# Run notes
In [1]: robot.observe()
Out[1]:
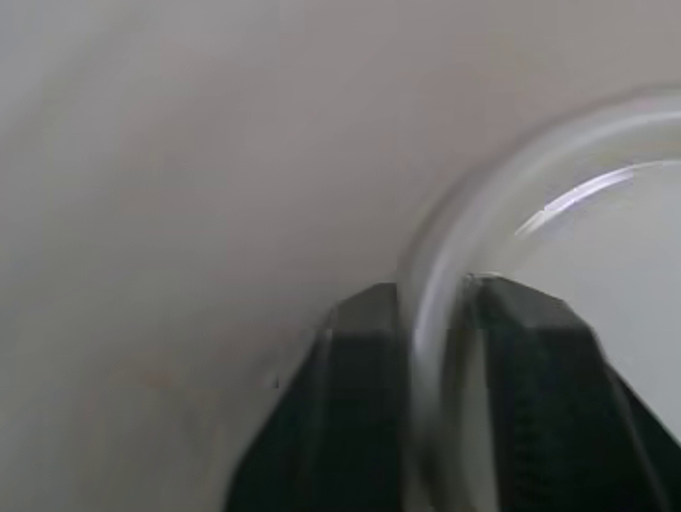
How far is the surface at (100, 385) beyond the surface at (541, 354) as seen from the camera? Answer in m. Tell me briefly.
Close to 0.04 metres.
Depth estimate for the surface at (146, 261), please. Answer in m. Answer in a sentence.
It's about 0.13 metres away.
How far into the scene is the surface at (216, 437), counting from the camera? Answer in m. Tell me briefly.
Close to 0.11 metres.
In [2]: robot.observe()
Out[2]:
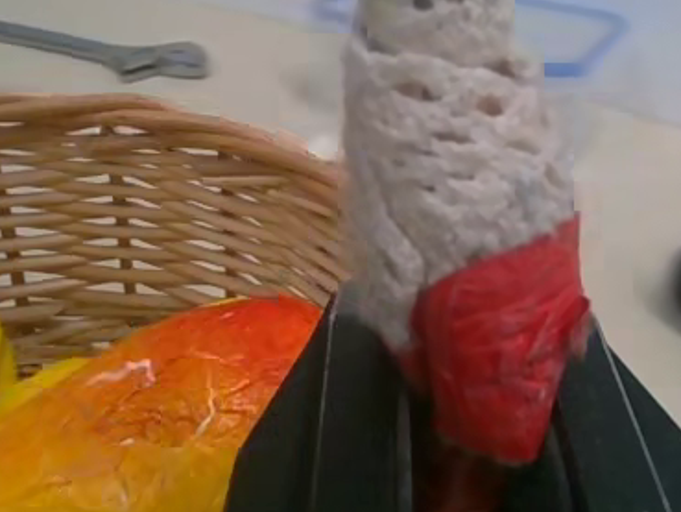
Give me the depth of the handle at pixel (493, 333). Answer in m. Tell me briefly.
0.06 metres or so.
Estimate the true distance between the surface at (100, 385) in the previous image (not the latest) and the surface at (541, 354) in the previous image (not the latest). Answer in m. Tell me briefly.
About 0.07 metres apart.
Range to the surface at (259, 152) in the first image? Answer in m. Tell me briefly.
Roughly 0.13 metres from the viewpoint.
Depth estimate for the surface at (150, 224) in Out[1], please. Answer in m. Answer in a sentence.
The surface at (150, 224) in Out[1] sits about 0.13 metres away.
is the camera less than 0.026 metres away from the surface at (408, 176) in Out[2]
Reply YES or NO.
NO
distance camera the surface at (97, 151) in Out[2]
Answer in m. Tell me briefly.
Maybe 0.22 metres.
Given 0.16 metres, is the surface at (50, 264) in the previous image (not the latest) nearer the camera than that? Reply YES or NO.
YES
